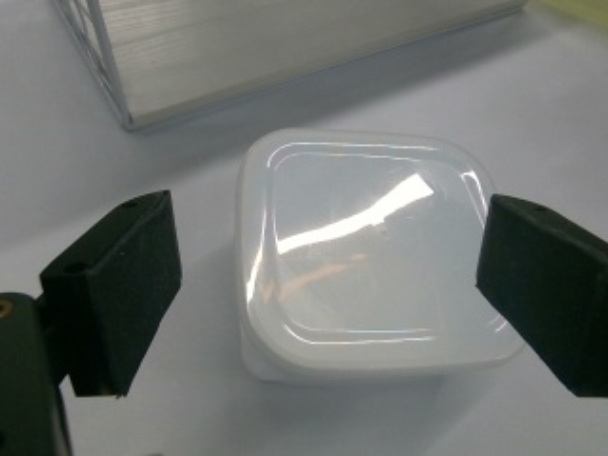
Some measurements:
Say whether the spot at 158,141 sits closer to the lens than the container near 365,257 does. no
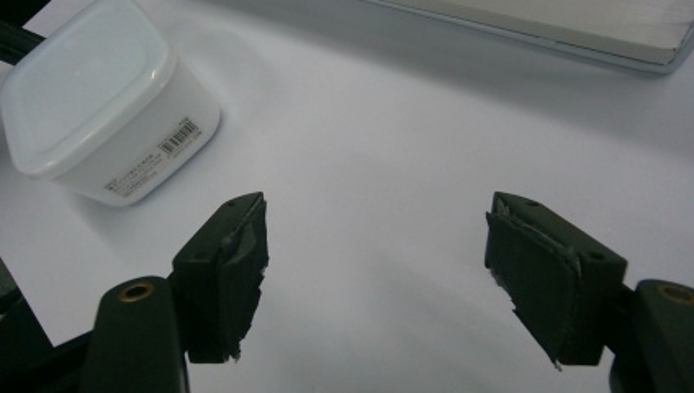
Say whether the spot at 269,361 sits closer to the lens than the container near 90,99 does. yes
